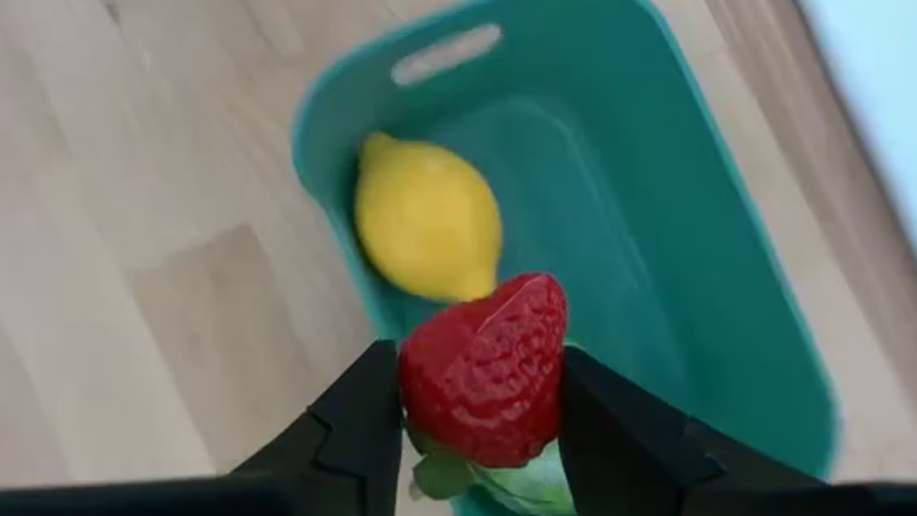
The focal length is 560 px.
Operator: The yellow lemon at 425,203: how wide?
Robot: Maybe 1.7in.
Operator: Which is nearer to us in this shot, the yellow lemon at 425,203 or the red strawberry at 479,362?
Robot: Closer: the red strawberry
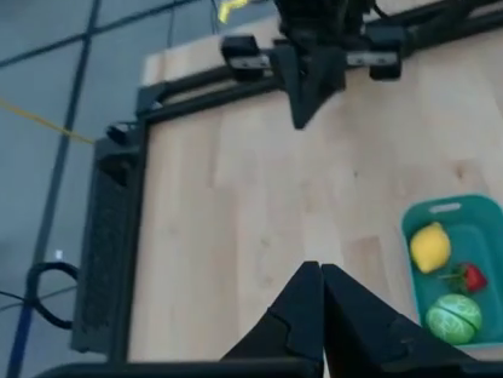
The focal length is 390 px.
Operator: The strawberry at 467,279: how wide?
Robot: Maybe 1.4in.
